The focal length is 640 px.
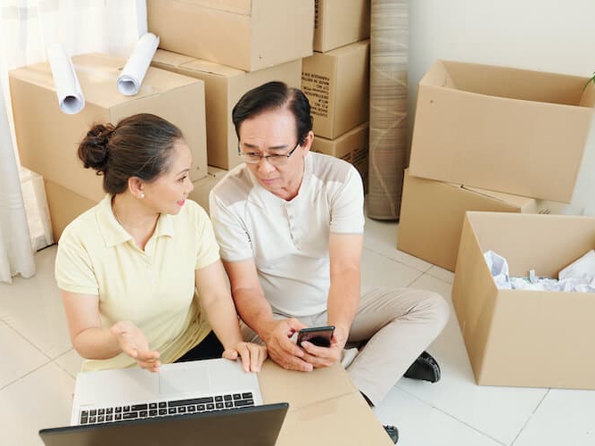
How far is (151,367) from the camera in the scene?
3.77ft

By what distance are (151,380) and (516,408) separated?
120 cm

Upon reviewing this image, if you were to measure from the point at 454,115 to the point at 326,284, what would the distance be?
915mm

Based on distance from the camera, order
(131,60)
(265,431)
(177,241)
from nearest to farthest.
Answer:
(265,431) → (177,241) → (131,60)

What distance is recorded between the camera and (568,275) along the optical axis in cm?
227

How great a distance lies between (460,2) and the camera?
2.69 m

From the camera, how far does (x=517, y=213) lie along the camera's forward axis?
2.25 metres

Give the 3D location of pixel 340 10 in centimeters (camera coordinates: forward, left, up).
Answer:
(271, -18, 90)

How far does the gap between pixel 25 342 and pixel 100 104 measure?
2.70 feet

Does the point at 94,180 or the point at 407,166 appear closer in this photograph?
the point at 94,180

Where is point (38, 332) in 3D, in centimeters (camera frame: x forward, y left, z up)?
(217, 87, -37)

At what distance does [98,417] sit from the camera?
110cm

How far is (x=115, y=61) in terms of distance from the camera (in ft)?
7.76

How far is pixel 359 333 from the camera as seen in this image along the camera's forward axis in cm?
193

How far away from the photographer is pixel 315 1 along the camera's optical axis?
2.63 m

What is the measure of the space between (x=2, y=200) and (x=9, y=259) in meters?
0.25

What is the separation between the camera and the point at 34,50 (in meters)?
2.31

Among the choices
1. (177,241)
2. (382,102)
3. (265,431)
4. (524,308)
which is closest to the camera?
(265,431)

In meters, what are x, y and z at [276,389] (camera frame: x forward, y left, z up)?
(1.19, 0.04, -0.31)

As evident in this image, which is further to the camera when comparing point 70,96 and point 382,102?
point 382,102

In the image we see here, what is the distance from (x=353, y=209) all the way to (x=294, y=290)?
29 centimetres

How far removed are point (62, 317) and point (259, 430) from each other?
148cm

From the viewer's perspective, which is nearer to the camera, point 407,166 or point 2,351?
point 2,351
